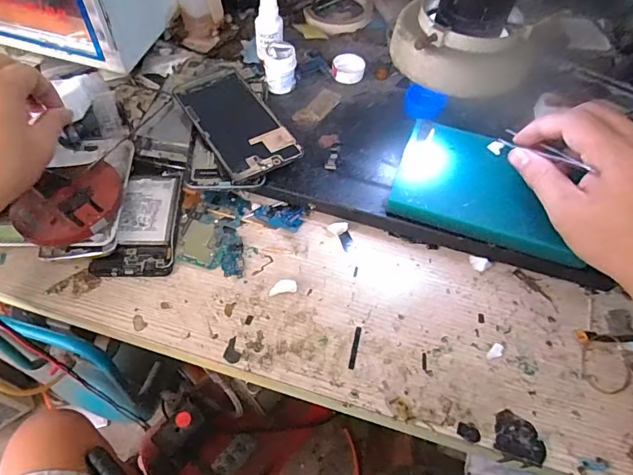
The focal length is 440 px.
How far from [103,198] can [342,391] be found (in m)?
0.26

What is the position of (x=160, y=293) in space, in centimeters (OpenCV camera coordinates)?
(-13.5, 4.8, 36.6)

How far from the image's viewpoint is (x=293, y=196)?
0.41 m

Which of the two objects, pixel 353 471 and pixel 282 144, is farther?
pixel 353 471

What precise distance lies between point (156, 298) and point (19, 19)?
34.6 cm

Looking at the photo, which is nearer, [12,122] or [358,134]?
[12,122]

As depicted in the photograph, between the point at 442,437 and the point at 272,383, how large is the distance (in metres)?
0.13

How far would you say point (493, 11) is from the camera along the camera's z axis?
0.30 metres

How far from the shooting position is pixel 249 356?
0.34 metres

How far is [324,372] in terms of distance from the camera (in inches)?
13.21

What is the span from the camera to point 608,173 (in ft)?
1.01

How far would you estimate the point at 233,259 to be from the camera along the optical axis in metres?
0.39

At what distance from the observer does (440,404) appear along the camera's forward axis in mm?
328

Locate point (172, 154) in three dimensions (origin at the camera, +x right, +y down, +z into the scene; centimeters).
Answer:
(-14.4, -8.2, 43.4)

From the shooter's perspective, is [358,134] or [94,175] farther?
[358,134]

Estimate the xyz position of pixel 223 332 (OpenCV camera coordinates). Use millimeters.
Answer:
(-76, 78, 349)

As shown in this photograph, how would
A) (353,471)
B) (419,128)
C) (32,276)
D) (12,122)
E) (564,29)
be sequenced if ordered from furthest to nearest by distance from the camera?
(353,471)
(564,29)
(419,128)
(32,276)
(12,122)

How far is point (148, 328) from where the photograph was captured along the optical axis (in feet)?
1.14

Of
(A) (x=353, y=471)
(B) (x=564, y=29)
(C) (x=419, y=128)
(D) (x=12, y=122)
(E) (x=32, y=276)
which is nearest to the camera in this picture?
(D) (x=12, y=122)

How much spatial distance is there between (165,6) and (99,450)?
0.55 meters

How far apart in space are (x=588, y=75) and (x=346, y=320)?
38.9 cm

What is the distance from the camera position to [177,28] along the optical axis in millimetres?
557

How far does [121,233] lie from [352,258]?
0.685ft
